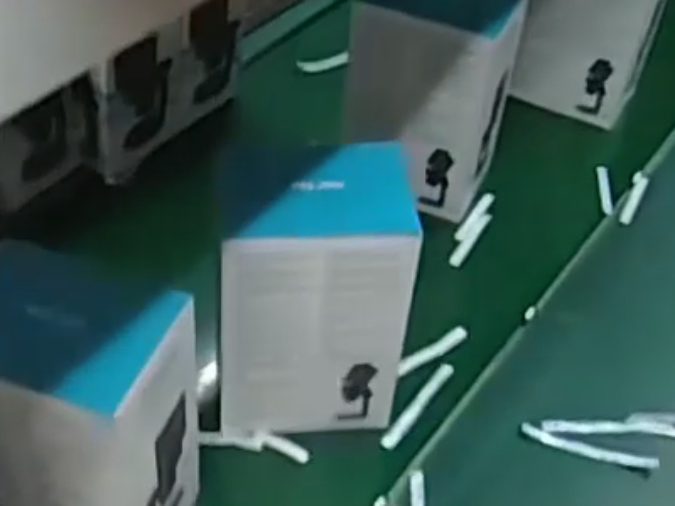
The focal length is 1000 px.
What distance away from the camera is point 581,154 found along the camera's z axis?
4.004ft

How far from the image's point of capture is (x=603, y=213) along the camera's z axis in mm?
1152

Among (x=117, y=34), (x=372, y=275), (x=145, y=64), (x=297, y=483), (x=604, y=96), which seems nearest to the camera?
(x=117, y=34)

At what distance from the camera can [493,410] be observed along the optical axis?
959 mm

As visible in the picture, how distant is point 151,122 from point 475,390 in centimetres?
46.4

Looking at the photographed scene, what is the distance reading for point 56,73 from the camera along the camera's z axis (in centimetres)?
27.7

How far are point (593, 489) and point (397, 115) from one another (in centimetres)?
40.7

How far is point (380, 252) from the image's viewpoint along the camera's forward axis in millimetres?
753

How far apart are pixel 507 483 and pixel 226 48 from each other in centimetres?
59.0

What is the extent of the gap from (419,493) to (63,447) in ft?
1.035

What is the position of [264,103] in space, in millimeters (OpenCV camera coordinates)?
(-92, -187, 1257)

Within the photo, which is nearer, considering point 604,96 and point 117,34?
point 117,34

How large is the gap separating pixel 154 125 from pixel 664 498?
0.660 metres

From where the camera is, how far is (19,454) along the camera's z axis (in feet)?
2.163

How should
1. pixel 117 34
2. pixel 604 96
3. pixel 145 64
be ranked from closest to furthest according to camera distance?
pixel 117 34, pixel 145 64, pixel 604 96

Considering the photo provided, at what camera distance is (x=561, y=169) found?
3.951ft

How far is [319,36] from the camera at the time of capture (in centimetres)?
132.9

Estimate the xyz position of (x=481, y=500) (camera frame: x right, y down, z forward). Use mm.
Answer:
(130, 223, 898)

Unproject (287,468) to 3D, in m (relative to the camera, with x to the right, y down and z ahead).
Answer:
(-0.043, 0.186, 0.856)

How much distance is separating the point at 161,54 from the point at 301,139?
0.709ft

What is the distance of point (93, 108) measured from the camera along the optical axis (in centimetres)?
107.7

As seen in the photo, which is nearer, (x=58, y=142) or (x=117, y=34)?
(x=117, y=34)
